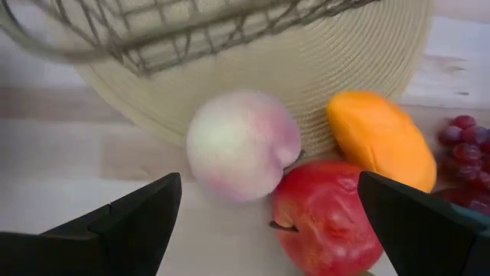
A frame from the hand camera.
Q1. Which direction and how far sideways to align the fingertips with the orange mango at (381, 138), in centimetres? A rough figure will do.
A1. 9 centimetres right

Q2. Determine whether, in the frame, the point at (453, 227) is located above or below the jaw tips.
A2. Below

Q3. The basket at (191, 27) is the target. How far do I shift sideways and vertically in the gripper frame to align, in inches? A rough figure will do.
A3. 2 inches left / 3 inches up

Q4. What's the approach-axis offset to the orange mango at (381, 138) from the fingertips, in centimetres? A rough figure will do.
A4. 7 centimetres

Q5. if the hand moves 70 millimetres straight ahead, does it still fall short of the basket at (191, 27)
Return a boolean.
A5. True

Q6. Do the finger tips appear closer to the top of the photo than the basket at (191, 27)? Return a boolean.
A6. False

